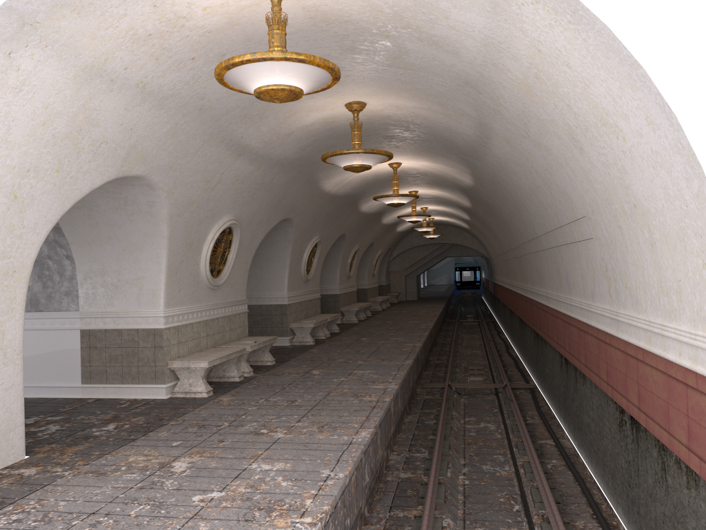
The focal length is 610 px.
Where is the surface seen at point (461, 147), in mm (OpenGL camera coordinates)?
(1769, 1915, -9961)

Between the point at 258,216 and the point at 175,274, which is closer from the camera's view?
the point at 175,274

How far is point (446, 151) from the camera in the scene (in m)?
11.0

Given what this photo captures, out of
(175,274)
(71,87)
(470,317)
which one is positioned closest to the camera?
(71,87)

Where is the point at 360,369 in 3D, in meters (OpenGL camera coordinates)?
(0.12, -1.79, -10.50)

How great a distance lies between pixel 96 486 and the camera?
4939 millimetres

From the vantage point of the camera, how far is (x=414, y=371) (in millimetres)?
11672

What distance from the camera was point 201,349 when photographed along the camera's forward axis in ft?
31.8

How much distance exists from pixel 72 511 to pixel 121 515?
1.36 ft

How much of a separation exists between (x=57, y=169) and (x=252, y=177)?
167 inches

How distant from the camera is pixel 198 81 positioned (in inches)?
249

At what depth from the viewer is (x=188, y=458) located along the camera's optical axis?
564cm

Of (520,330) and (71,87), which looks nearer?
(71,87)

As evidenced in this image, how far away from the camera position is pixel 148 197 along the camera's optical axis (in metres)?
7.77

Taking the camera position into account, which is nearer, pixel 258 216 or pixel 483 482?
pixel 483 482

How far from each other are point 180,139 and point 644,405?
5573 millimetres

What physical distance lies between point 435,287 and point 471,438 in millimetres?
49146

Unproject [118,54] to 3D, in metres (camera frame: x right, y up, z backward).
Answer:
(-2.00, 1.79, -5.22)

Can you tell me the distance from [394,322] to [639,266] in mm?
15090

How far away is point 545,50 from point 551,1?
2.40 ft

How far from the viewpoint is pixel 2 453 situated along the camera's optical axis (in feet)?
18.1

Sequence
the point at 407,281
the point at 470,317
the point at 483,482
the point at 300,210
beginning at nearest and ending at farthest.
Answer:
the point at 483,482 < the point at 300,210 < the point at 470,317 < the point at 407,281

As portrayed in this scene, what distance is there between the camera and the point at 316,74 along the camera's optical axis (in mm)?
4744
